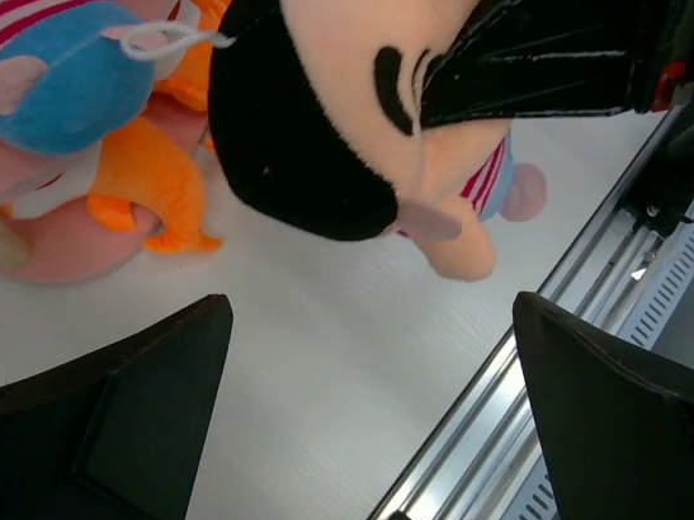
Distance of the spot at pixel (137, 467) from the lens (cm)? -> Estimated at 9.5 centimetres.
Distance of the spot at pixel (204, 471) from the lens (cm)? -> Estimated at 42.1 centimetres.
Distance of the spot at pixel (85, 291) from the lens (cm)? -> Estimated at 44.3 centimetres.
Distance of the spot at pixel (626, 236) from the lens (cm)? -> Estimated at 55.2 centimetres.
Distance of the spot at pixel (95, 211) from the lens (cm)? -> Estimated at 41.2 centimetres.
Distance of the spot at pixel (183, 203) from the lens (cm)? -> Estimated at 42.1 centimetres.
